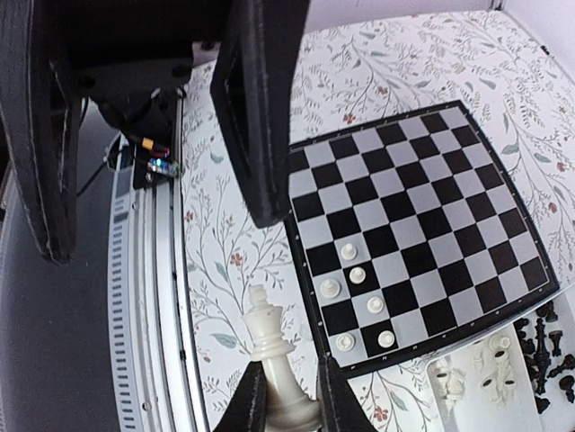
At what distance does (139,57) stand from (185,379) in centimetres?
32.8

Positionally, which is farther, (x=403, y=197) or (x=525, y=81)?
(x=525, y=81)

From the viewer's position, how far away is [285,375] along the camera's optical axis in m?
0.078

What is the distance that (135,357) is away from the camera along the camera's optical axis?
320 millimetres

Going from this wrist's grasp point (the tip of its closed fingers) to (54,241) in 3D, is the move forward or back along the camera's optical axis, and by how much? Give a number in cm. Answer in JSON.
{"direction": "back", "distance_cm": 3.7}

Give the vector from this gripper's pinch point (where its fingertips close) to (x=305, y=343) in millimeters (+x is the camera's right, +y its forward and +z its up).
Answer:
(15, 205, -81)

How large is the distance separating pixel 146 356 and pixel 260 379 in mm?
315

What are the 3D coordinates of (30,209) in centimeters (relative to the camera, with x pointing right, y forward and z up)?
(-5.7, 5.1, 0.1)

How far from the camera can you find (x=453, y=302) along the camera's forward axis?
0.269 metres

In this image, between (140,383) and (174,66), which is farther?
(140,383)

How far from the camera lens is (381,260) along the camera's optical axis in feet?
0.989

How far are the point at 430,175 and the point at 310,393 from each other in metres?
0.273

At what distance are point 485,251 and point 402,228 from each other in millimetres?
99

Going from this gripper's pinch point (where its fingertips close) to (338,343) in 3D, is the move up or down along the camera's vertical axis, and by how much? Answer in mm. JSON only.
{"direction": "down", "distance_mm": 71}

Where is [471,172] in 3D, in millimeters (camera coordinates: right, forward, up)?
(216, 319, 50)

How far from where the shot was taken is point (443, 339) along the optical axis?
0.257 m

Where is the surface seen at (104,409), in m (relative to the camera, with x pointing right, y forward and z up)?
(-0.242, 0.295, -0.256)

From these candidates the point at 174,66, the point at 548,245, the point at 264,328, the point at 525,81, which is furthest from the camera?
the point at 525,81

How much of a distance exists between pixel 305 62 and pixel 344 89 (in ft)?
0.316

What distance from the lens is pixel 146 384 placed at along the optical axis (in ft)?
0.997

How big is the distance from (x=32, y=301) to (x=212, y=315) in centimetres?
36.0

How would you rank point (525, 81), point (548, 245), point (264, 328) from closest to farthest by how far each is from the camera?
point (264, 328) < point (548, 245) < point (525, 81)

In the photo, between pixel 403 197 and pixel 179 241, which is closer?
pixel 403 197

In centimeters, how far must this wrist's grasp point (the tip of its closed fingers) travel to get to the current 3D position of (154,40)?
12.7

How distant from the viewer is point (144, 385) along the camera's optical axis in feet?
0.996

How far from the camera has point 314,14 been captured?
20.21 inches

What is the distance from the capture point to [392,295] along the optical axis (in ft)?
0.936
